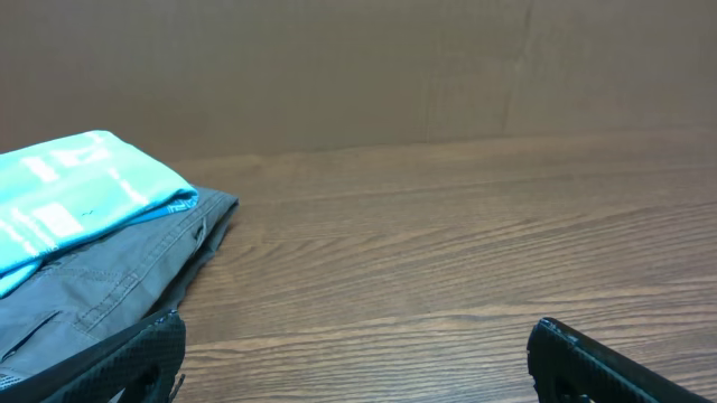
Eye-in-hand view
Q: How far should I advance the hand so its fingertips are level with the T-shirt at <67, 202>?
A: 8.1 in
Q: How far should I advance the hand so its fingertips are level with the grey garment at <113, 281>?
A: 5.5 in
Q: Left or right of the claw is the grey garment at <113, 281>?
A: Left
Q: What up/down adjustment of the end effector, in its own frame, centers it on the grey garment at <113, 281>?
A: 3.8 in down
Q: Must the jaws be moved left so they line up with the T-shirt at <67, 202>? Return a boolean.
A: True
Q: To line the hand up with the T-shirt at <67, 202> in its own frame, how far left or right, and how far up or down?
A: 9.8 in left, 2.5 in down
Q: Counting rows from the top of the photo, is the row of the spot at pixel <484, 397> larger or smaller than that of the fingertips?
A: Larger
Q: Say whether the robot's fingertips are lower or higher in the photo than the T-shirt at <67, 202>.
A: Lower
